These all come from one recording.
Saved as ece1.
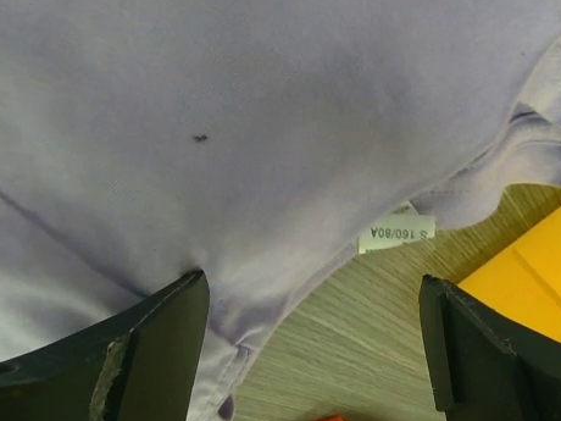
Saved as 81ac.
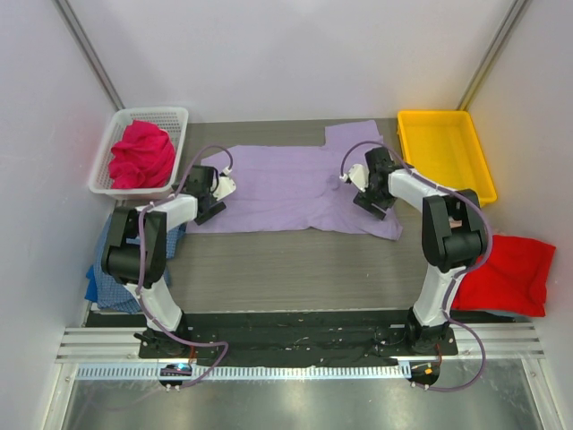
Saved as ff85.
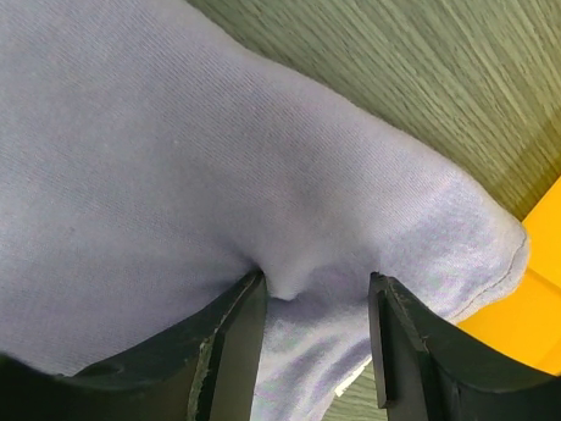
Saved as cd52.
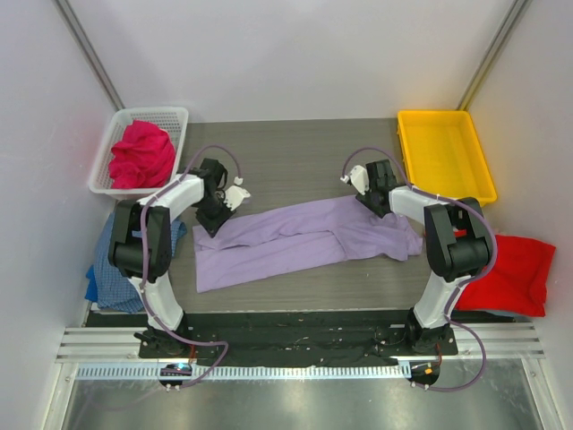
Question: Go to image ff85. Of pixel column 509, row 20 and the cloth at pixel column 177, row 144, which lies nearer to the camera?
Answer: the cloth at pixel column 177, row 144

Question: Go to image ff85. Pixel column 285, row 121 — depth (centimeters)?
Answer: 12.3 centimetres

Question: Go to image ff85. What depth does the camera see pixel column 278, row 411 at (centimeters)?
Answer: 16.9 centimetres

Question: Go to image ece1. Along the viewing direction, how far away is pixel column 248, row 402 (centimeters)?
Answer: 21.8 centimetres

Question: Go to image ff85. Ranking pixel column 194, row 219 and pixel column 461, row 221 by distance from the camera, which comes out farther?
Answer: pixel column 461, row 221

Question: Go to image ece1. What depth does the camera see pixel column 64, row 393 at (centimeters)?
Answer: 7.0 centimetres

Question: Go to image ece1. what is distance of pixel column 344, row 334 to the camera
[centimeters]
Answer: 20.8 centimetres

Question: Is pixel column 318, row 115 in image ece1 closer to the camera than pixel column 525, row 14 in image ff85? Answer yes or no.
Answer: yes

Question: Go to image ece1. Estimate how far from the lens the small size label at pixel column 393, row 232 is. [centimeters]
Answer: 15.3 centimetres

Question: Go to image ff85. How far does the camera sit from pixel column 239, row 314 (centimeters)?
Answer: 11.2 centimetres

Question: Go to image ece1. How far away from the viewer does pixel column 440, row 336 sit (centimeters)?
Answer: 12.8 centimetres

